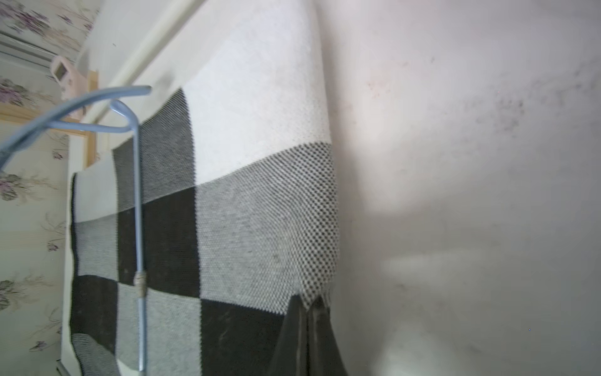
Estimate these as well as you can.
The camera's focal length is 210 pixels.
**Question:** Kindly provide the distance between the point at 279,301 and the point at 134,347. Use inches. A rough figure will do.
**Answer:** 8

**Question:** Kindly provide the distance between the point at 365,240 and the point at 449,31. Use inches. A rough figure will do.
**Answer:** 4

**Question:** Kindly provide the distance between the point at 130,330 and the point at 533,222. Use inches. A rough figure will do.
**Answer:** 12

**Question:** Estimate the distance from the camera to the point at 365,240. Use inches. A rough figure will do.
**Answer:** 4

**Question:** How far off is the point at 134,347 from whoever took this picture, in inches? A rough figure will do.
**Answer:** 8

